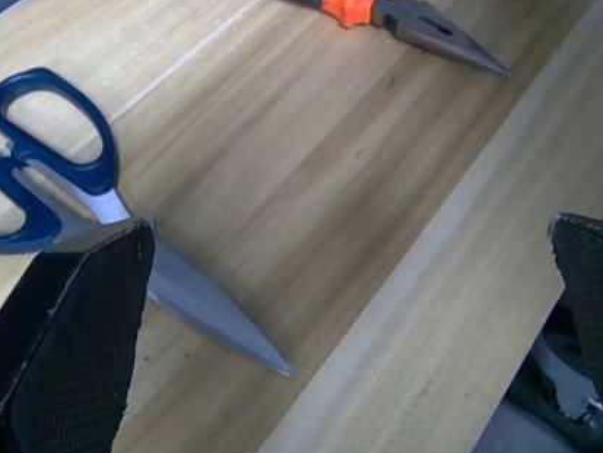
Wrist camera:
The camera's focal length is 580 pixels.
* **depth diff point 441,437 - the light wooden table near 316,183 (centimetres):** -4
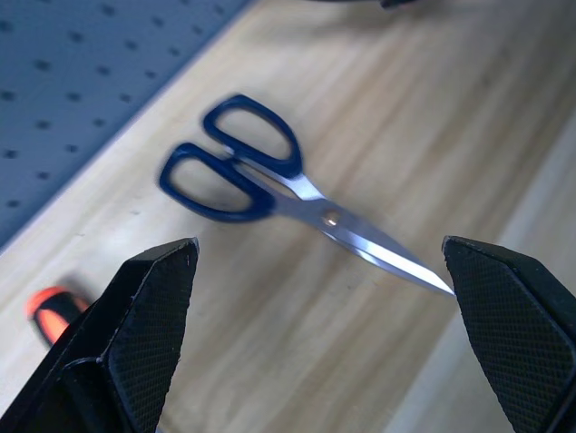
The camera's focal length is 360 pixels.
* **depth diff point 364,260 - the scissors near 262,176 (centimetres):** -3
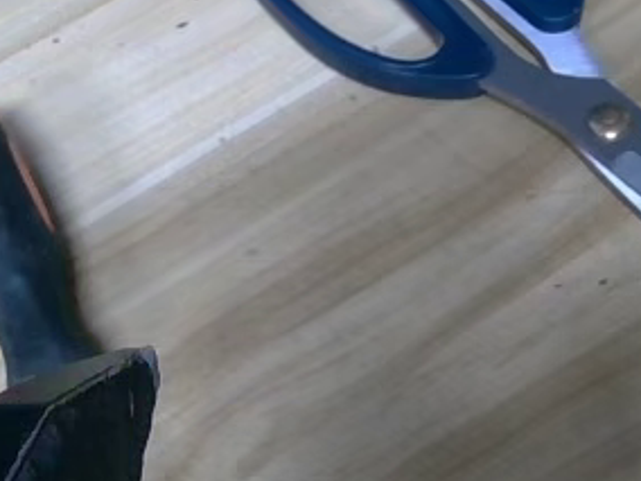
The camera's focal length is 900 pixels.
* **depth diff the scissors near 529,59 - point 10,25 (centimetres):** -5
